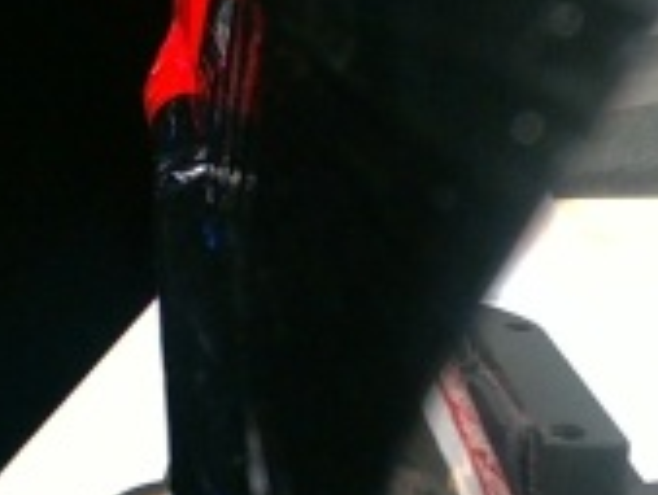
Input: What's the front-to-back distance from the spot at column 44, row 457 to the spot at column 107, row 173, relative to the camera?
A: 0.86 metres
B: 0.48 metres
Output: A
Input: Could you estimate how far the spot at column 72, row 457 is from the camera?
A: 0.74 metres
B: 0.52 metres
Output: B
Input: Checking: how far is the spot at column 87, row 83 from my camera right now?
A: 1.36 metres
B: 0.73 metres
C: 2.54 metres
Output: A
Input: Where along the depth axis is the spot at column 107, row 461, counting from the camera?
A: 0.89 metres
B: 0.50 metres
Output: B
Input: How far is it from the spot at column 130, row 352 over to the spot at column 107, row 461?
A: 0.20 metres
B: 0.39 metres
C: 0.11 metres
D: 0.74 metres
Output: C
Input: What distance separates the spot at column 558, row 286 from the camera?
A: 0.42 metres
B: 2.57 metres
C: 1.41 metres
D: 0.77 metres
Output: A
